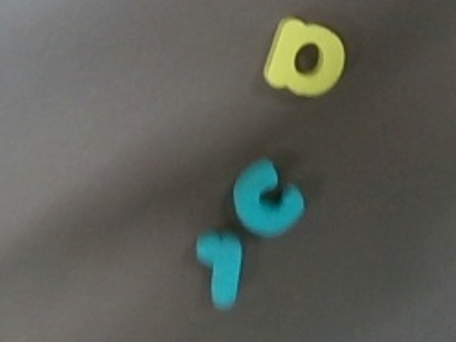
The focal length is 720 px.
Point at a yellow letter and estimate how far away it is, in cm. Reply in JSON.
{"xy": [293, 34], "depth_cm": 24.8}
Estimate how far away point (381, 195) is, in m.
0.272
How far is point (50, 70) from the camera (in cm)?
24.5
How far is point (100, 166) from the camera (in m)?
0.254
